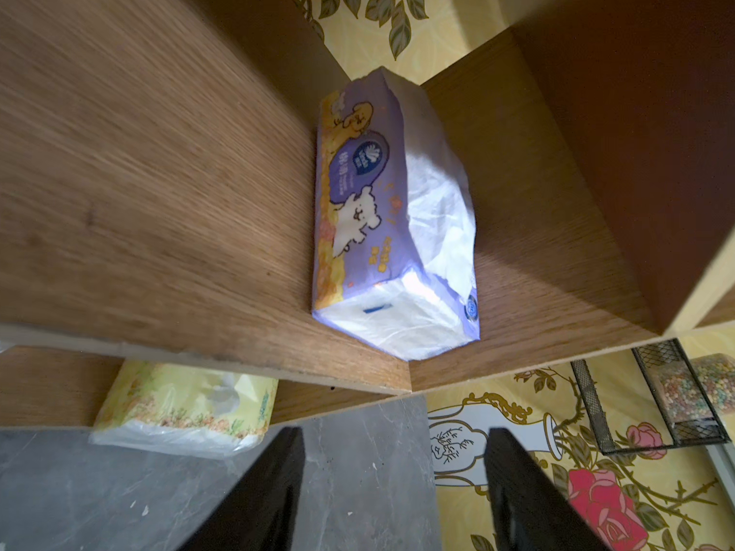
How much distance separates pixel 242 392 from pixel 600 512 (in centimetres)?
55.8

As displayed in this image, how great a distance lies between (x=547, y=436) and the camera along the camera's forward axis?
1.771 feet

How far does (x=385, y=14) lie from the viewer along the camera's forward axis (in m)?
0.416

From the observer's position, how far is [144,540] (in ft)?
0.734

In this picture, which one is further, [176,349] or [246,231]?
[246,231]

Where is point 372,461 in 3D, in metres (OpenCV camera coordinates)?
(0.009, 0.227, 0.433)

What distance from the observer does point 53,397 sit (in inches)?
7.62

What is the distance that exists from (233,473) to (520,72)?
0.384 m

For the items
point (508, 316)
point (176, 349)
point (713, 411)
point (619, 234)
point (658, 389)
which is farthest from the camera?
point (658, 389)

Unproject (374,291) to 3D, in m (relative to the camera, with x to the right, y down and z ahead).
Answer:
(0.003, 0.006, 0.132)

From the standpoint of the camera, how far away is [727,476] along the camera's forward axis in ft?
1.270

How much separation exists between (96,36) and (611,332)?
0.245 metres

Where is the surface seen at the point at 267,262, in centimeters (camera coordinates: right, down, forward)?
(-4.3, -0.6, 14.4)

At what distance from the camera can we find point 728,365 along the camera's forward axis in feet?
1.155

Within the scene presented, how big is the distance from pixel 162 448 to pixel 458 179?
231 mm

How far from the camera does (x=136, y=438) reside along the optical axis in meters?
0.189

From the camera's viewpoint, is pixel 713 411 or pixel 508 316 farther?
pixel 713 411

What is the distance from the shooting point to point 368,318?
0.152 metres

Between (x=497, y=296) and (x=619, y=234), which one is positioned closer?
(x=619, y=234)

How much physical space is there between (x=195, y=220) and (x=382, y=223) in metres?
0.070

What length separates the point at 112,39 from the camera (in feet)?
0.376

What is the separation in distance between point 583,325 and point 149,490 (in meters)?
0.292

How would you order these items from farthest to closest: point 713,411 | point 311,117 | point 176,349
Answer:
point 713,411 → point 311,117 → point 176,349
